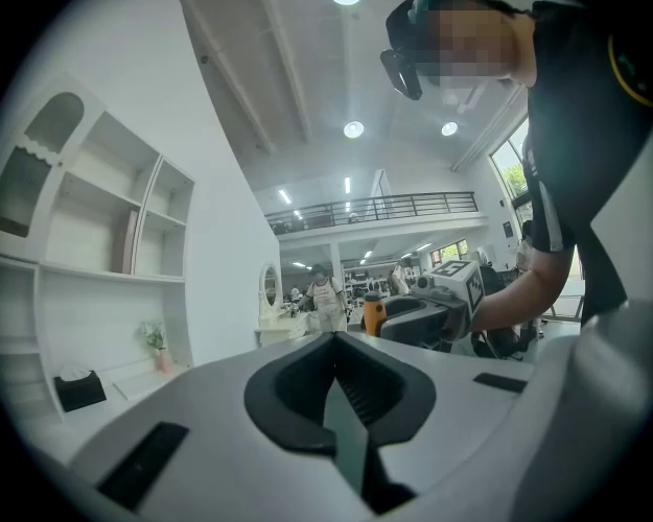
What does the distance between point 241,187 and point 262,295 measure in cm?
154.6

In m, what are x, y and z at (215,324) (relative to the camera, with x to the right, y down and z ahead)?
(-0.944, 0.545, 1.145)

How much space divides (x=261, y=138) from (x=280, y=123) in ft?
2.753

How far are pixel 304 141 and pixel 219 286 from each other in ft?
18.466

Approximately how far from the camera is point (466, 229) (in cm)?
469.0

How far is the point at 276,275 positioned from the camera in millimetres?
2800

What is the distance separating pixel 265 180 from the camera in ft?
17.615

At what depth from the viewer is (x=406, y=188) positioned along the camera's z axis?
514.2cm

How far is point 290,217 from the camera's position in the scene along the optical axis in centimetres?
554.4

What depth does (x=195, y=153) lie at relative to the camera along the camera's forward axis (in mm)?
992

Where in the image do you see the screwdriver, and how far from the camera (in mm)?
(374, 312), 195 mm

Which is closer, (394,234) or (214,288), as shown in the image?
(214,288)

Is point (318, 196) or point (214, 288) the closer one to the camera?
point (214, 288)

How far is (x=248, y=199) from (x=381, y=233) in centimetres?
408.8

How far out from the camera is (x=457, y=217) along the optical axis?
4509 millimetres

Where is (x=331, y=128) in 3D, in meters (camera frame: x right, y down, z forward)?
(0.159, -4.495, 4.378)

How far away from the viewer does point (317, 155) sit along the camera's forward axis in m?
4.982

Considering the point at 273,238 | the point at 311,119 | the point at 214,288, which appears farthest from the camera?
the point at 311,119
